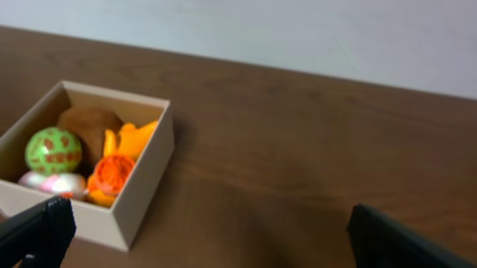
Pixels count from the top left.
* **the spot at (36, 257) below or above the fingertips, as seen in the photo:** Below
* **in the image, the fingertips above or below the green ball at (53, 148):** Below
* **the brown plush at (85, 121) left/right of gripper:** Left
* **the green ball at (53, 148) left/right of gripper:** Left
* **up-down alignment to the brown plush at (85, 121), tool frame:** Down 11 centimetres
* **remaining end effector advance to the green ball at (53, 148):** 25 centimetres
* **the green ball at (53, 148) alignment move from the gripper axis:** Left 20 centimetres, down 12 centimetres
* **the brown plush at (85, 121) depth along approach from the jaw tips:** 31 centimetres
